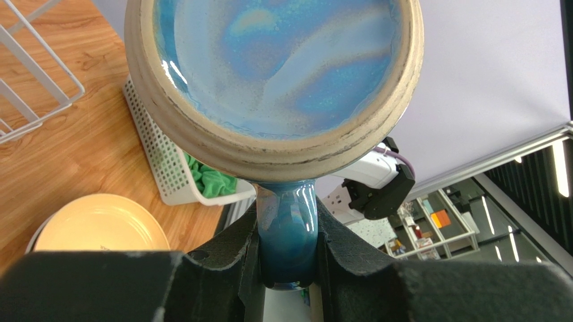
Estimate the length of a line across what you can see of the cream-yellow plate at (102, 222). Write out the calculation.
Real size ≈ 15.5 cm
Opposite edges: (47, 222), (156, 221)
Size in the image = √((156 − 47)² + (222 − 221)²) = 109 px
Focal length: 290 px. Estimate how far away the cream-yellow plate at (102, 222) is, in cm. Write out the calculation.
Distance from the camera = focal length × real size ÷ size in the image = 290 × 15.5 ÷ 109 = 41.2 cm
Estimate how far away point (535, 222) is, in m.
3.418
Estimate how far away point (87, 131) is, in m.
0.482
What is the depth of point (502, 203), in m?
3.674
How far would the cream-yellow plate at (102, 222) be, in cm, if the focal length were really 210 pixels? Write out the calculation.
Distance from the camera = focal length × real size ÷ size in the image = 210 × 15.5 ÷ 109 = 29.9 cm
